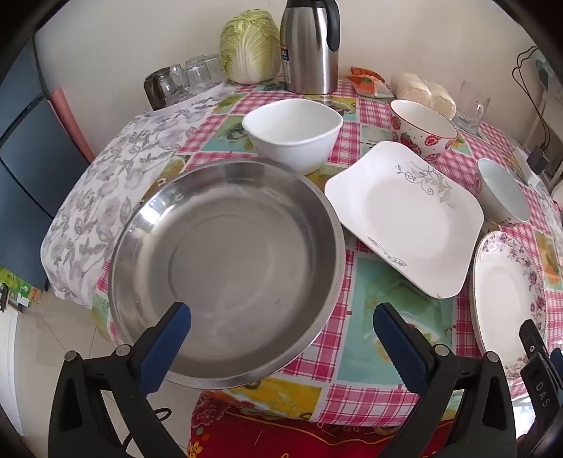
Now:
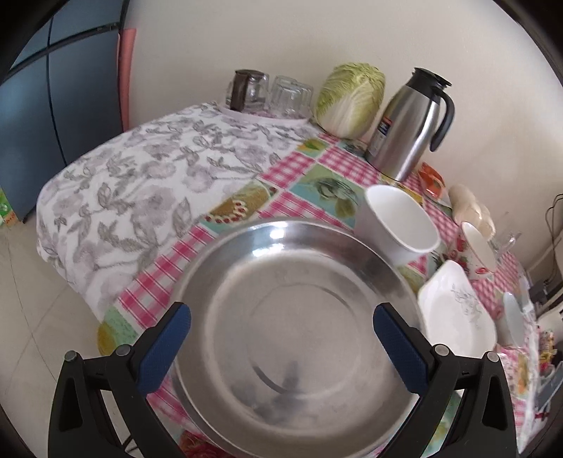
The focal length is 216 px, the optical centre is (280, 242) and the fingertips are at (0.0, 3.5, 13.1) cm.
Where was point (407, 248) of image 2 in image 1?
[292, 145]
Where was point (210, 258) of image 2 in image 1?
[128, 235]
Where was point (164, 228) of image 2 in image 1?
[115, 225]
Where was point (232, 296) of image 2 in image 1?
[156, 254]
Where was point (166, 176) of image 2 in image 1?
[114, 189]
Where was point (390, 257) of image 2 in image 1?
[286, 163]
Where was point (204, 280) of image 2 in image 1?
[132, 251]
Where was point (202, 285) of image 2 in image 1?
[131, 256]
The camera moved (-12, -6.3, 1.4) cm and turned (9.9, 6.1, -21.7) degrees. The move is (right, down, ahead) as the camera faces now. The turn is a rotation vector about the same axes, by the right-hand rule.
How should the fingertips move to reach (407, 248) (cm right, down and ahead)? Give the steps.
Same point in image 1: (292, 145)
Lens distortion: too large to triangulate
Depth by eye ≈ 20.0 cm
Right of the camera ≈ 13.4 cm
Down from the camera ≈ 0.7 cm
Offset = (right, down, depth) − fingertips = (13.4, 0.7, 20.0) − (0.0, 3.5, 13.1) = (13.4, -2.8, 6.9) cm
Between the fingers? no
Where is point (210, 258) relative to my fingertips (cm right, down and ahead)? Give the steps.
Same point in image 1: (128, 235)
Lens distortion: too large to triangulate
Depth by eye ≈ 18.1 cm
Right of the camera ≈ -6.1 cm
Down from the camera ≈ 1.4 cm
Offset = (right, down, depth) − fingertips = (-6.1, 1.4, 18.1) − (0.0, 3.5, 13.1) = (-6.1, -2.1, 5.0) cm
Between the fingers? no
